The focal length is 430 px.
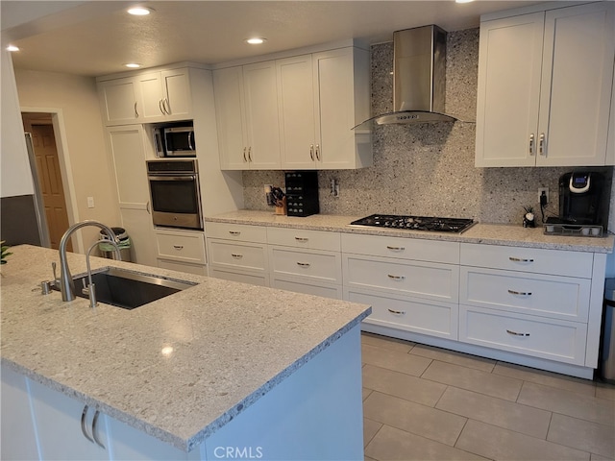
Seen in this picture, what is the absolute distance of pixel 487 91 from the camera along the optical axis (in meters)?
2.87

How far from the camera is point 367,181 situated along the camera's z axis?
3789mm

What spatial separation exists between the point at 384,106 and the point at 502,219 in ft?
4.31

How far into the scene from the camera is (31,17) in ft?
6.50

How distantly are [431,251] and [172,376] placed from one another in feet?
7.15

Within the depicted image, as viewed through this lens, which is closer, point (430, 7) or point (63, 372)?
point (63, 372)

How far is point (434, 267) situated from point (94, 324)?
7.19 ft

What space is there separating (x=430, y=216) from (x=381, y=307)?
34.1 inches

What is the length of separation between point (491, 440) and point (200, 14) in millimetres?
2886

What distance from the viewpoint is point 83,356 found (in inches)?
55.6

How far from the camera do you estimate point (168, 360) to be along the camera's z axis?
4.44 ft

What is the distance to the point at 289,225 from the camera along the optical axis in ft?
11.9

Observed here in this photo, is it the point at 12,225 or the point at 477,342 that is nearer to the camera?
the point at 477,342

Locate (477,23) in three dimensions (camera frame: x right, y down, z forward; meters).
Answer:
(1.19, -1.45, 3.00)

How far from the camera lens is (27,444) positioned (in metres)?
1.65

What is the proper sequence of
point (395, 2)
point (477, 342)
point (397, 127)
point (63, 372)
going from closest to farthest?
1. point (63, 372)
2. point (395, 2)
3. point (477, 342)
4. point (397, 127)

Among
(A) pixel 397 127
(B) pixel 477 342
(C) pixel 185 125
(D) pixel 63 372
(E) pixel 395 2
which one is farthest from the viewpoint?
(C) pixel 185 125

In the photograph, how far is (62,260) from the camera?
1.86m

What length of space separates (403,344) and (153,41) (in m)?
2.95

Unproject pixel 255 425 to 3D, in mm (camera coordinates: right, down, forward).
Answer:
(-151, 564, 1234)

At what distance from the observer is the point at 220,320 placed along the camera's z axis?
166 cm

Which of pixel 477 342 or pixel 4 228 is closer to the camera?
pixel 477 342

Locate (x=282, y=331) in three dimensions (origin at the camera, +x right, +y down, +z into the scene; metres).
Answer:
(-0.09, 0.36, 1.52)
